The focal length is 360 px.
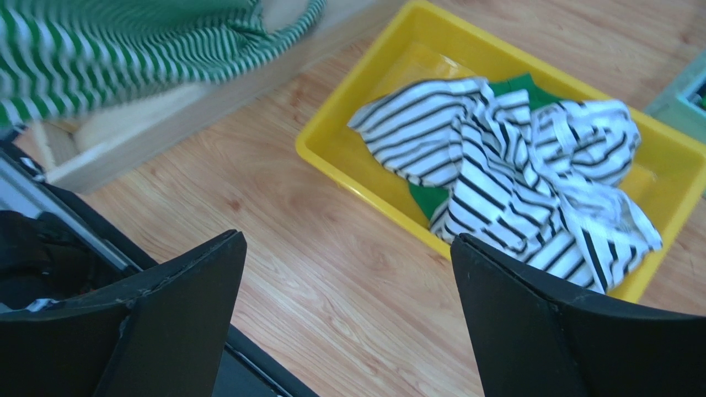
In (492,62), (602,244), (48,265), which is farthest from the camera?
(492,62)

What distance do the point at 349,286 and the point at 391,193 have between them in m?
0.124

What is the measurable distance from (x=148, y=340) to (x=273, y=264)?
1.190ft

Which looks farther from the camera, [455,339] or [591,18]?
[591,18]

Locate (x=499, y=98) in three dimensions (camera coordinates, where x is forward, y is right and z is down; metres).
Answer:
(0.348, 0.149, -0.097)

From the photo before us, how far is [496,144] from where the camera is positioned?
0.347 metres

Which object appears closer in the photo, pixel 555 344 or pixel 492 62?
pixel 555 344

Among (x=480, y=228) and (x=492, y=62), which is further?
(x=492, y=62)

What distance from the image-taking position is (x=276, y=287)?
0.428 metres

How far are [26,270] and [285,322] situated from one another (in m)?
0.261

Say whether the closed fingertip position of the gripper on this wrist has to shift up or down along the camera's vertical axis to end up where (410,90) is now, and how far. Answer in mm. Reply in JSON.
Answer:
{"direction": "up", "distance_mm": 136}

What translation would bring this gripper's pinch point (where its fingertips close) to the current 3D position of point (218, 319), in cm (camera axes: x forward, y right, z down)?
(-2.9, -4.3, 2.4)

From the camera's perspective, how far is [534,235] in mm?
351

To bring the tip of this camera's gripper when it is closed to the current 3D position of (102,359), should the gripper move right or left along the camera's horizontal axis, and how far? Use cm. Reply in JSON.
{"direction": "left", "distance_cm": 4.5}

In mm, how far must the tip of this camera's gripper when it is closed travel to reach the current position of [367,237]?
285

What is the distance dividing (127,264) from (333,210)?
27.7 cm

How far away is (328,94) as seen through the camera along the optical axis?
19.15 inches

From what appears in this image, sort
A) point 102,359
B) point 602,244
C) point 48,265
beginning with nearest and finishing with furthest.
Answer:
point 102,359, point 602,244, point 48,265

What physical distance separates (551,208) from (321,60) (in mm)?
348

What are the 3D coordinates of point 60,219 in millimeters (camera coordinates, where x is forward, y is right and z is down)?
(480, -392, 31)

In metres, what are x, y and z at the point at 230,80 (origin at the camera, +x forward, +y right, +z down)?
(0.447, -0.148, -0.147)

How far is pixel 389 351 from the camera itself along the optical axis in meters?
0.397

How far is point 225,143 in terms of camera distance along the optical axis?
48.4cm

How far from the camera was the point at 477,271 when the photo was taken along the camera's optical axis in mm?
117

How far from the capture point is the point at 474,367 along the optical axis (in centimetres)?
38.4

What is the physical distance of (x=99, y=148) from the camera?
442 mm

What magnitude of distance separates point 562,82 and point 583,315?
405mm
